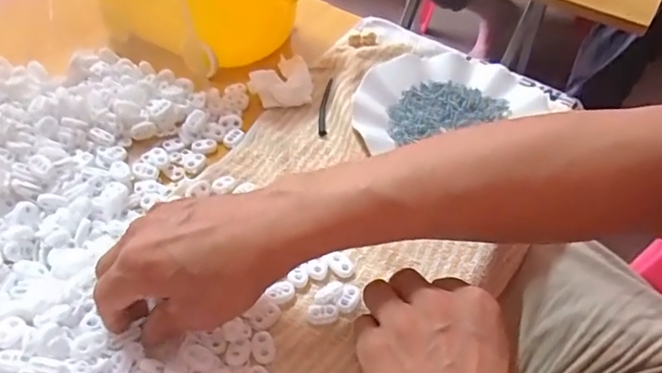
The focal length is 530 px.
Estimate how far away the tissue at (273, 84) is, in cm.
51.7
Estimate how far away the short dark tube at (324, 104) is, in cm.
51.2
